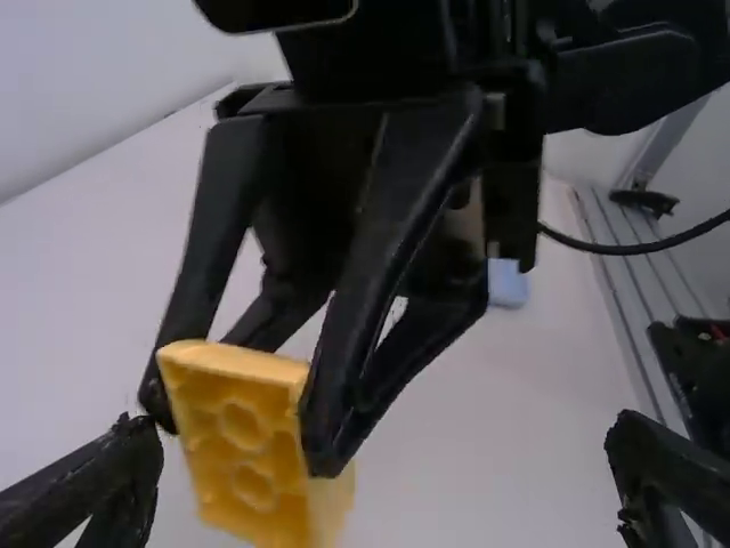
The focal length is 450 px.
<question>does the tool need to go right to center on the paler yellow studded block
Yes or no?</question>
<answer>no</answer>
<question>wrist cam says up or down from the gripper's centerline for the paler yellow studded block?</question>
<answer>up</answer>
